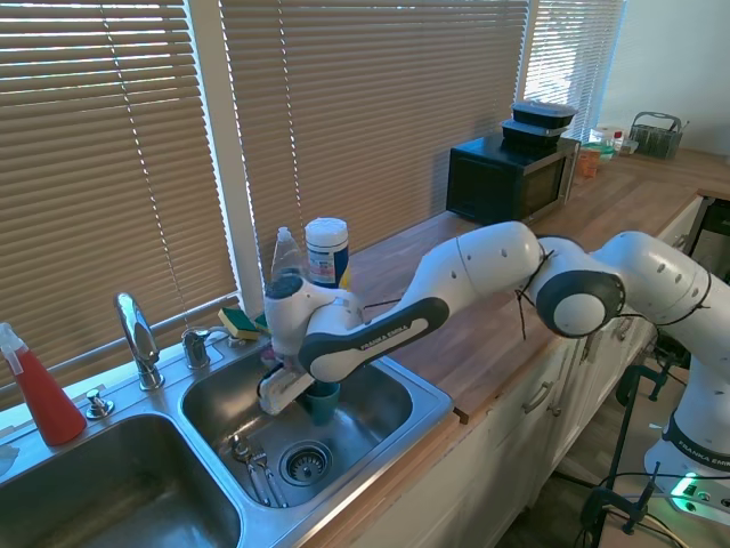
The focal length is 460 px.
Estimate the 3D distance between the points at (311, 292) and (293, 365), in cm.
16.0
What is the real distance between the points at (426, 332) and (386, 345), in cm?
6.6
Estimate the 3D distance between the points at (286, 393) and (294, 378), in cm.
3.2
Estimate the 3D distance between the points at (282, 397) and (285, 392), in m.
0.012
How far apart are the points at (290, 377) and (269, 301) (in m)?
0.180
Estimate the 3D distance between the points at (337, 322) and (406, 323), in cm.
12.7
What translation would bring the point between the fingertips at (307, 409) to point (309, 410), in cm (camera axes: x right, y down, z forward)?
0.7, -0.1, -1.2
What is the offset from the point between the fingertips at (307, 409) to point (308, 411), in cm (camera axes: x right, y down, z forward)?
0.4, 0.1, -1.4
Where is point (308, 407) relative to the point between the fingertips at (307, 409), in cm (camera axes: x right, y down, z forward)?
0.5, -1.1, -2.1
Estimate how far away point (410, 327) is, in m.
0.712
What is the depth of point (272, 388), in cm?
85.9
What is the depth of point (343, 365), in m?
0.739
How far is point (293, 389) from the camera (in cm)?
91.4
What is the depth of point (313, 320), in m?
0.793
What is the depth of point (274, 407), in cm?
88.4
